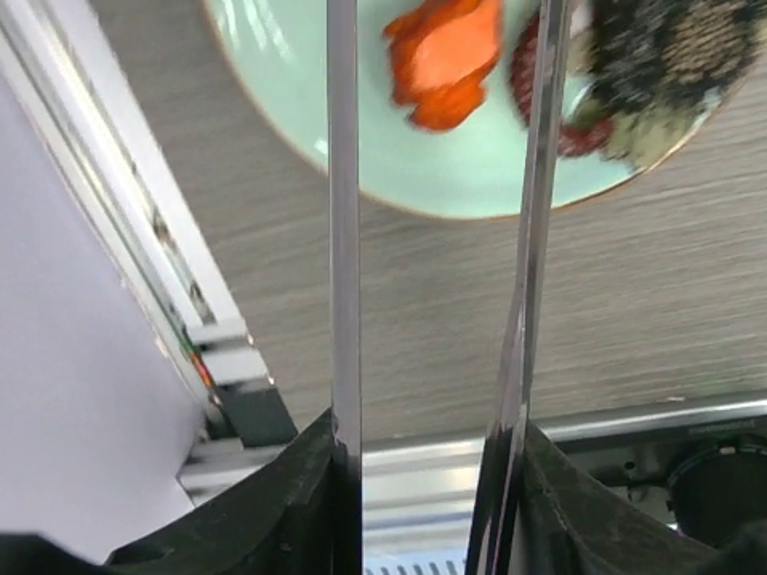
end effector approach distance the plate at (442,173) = 14.1 cm
